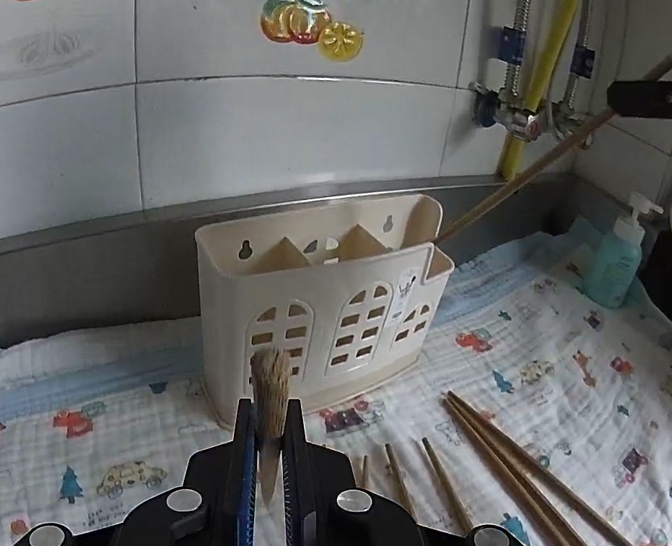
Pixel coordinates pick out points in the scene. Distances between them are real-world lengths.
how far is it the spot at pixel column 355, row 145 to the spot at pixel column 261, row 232 ~17.7 cm
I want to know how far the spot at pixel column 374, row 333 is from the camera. ~32.6 cm
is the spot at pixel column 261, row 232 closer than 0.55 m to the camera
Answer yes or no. yes
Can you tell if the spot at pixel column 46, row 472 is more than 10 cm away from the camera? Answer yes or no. yes
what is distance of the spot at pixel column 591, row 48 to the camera ~54.3 cm
